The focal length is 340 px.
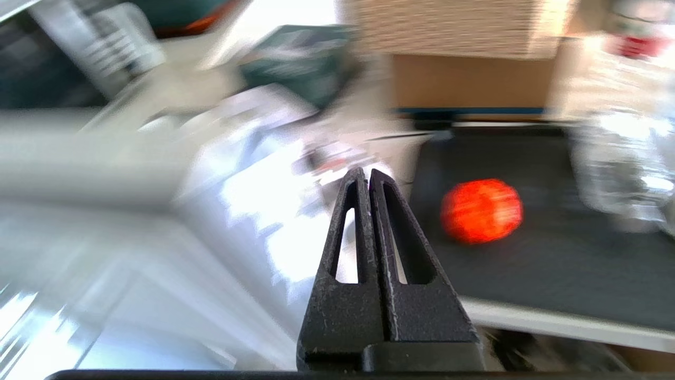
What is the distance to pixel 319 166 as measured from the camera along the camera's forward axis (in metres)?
0.562

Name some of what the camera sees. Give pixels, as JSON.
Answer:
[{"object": "cardboard box", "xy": [469, 79]}, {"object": "red-orange round fruit", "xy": [481, 209]}]

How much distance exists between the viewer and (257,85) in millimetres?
822
